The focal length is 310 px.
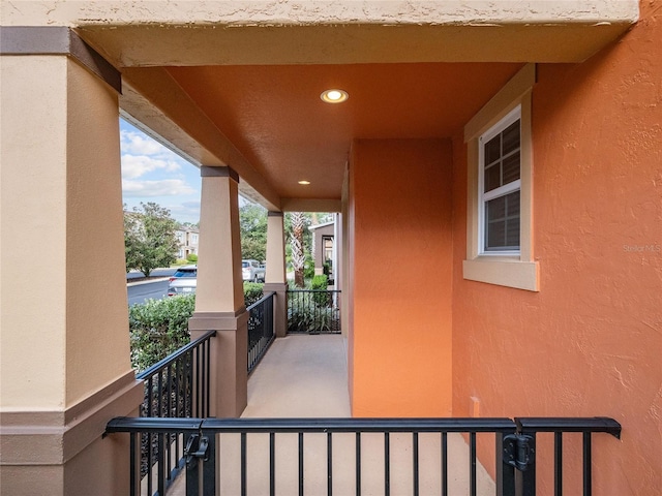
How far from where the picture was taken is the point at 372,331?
10.1ft

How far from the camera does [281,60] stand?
142 cm

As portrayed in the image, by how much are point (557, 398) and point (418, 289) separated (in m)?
1.53

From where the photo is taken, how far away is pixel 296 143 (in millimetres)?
3275

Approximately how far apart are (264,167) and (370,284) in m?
2.35

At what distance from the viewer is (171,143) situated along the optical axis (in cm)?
251

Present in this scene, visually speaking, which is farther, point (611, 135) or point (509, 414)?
point (509, 414)

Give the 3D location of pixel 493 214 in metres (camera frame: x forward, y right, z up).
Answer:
(2.48, 1.31, 0.27)

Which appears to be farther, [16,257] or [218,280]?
[218,280]

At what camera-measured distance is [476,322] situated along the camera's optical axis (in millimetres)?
2547

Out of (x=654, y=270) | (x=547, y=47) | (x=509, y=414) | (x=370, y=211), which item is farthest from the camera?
(x=370, y=211)

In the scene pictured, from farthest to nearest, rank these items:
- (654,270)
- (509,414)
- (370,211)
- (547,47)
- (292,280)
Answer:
(292,280) > (370,211) > (509,414) > (547,47) > (654,270)

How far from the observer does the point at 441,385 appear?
3.06 meters

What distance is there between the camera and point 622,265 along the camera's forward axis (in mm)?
1241

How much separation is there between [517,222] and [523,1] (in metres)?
1.34

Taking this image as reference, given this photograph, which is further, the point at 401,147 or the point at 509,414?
the point at 401,147

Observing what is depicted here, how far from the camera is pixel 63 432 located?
45.2 inches

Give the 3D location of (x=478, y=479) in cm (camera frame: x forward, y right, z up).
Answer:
(238, 113, -179)

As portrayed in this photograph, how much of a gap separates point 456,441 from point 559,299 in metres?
1.94

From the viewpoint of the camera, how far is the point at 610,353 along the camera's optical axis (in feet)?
4.22

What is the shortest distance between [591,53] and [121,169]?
229 cm

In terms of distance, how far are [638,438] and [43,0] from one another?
2872mm

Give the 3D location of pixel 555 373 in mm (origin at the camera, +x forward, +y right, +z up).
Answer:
(1621, 1179, -658)
